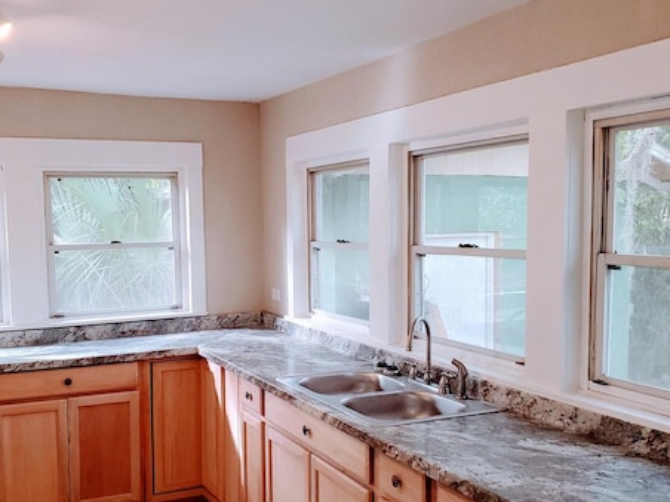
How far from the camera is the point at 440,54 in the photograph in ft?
9.89

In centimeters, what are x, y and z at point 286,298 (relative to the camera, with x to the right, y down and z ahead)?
(-28, 28, 436)

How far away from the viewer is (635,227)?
92.2 inches

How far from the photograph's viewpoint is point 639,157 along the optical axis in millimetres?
2326

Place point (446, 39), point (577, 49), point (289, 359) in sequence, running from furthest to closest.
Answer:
point (289, 359)
point (446, 39)
point (577, 49)

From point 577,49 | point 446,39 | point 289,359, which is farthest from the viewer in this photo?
point 289,359

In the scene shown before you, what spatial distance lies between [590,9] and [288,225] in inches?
89.7

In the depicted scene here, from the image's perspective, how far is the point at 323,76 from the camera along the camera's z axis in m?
3.76

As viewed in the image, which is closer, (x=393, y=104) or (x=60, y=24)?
(x=60, y=24)

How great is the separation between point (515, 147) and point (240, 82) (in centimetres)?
165

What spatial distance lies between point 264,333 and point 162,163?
3.80ft

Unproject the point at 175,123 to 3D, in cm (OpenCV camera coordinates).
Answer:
(-94, -75, 439)

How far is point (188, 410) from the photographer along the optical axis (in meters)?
3.92

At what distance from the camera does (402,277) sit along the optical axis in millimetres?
3384

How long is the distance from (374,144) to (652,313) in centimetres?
153

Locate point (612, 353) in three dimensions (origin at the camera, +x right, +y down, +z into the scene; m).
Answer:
(0.87, 0.32, 2.40)

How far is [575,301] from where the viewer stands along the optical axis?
96.8 inches

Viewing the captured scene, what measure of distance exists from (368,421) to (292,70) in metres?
1.84

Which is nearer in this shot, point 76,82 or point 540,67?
point 540,67

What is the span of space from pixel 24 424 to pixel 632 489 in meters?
2.79

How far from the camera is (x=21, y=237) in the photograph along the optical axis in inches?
156

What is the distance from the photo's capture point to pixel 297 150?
4130 mm

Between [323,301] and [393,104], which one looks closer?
[393,104]
